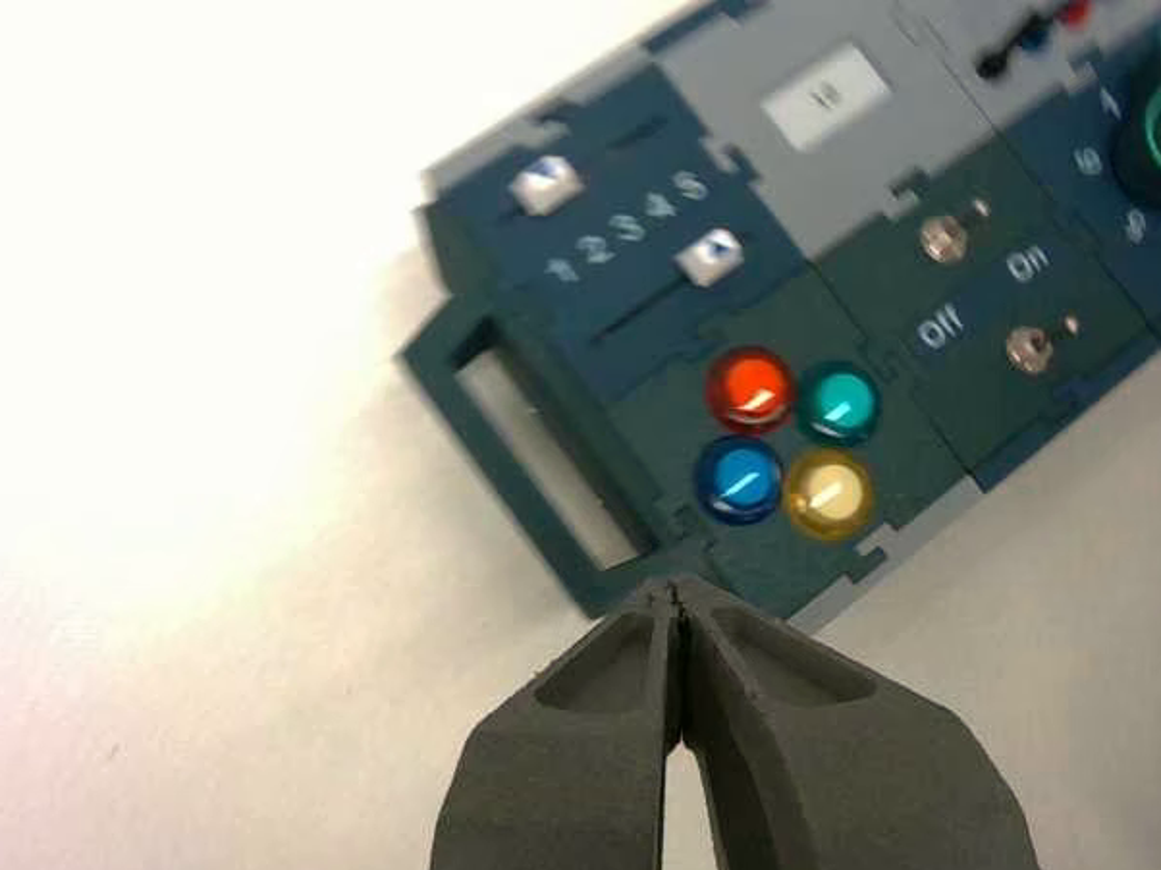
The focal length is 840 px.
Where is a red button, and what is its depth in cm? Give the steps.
Position in the image: (751, 388)
Endpoints: (711, 403), (789, 376)
Size in the image = √((789 - 711)² + (403 - 376)²) = 83 px
True size ≈ 3.0 cm
Depth = focal length · true size / size in the image = 840 · 3.0 / 83 = 30.4 cm
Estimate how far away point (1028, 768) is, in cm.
39.1
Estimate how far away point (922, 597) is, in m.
0.396
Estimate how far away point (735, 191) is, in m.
0.320
